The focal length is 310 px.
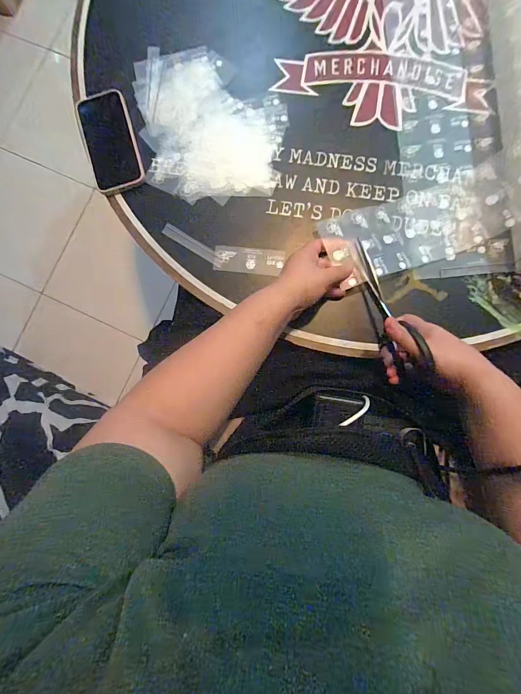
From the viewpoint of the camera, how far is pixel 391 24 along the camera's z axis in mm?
475

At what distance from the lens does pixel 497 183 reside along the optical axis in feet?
1.401

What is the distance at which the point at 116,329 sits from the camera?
1187mm

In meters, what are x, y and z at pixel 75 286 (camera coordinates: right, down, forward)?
(-0.655, -0.214, 1.111)

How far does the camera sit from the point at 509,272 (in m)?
0.431

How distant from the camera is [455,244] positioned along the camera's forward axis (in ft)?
1.445

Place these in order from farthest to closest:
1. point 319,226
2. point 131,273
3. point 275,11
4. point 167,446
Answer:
1. point 131,273
2. point 275,11
3. point 319,226
4. point 167,446

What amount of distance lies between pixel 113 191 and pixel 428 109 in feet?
1.582

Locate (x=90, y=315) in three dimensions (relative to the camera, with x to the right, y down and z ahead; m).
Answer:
(-0.615, -0.114, 1.137)

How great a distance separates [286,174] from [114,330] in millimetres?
948

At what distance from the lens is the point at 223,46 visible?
488 millimetres

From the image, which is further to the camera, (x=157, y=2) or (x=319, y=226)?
(x=157, y=2)

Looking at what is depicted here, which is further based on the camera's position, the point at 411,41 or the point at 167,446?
the point at 411,41

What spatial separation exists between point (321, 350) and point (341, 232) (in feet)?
0.547

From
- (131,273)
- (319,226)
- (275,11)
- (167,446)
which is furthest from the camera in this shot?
(131,273)

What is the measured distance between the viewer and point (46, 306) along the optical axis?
107.9 centimetres

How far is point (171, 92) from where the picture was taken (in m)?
0.483

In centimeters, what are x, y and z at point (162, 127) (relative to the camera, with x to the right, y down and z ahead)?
(-15.0, -33.5, 47.9)

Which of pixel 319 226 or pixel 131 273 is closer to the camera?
pixel 319 226

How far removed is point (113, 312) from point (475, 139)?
113.5cm

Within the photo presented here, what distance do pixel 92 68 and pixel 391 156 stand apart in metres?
0.480

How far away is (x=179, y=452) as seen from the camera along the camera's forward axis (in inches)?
12.23

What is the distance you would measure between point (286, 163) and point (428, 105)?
0.226m
